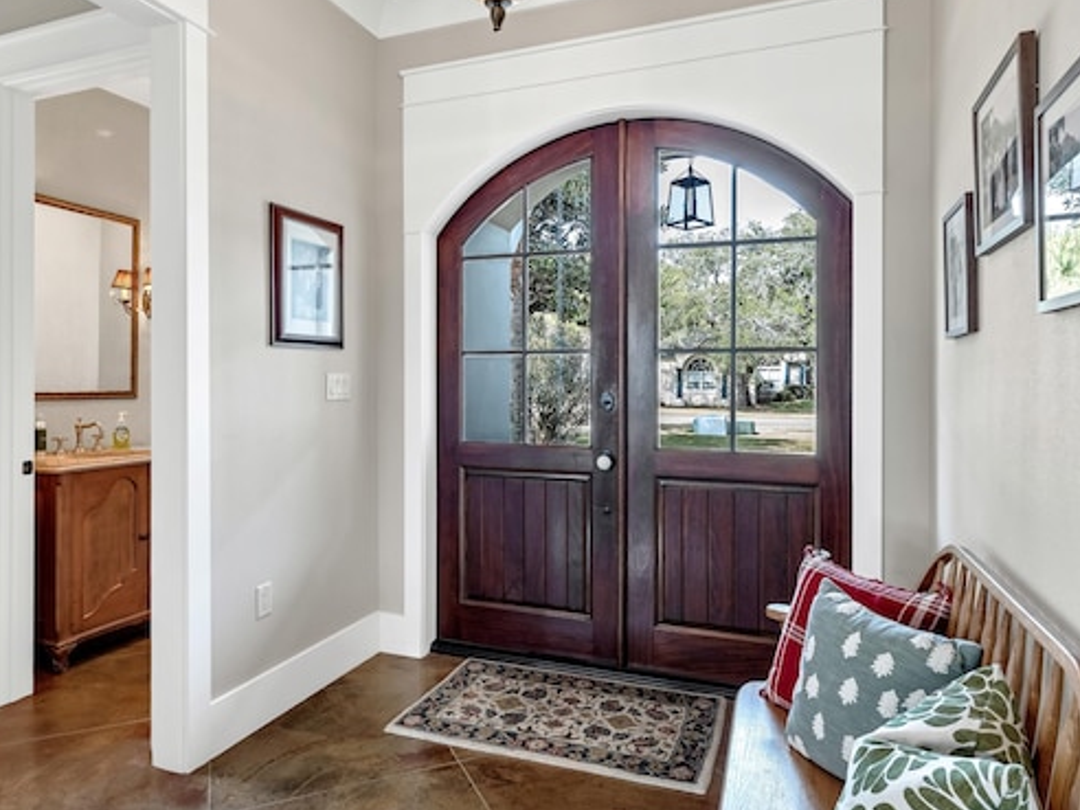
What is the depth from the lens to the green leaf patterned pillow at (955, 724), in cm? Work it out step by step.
Edge pixels: (860, 739), (1030, 767)
Real size across the line of sight ≈ 25.7 cm
Size in pixels = √((1030 - 860)² + (767 - 739)²) = 172 px
Focal length ≈ 810 px
Distance = focal length · real size / size in pixels = 810 · 25.7 / 172 = 121.0 cm
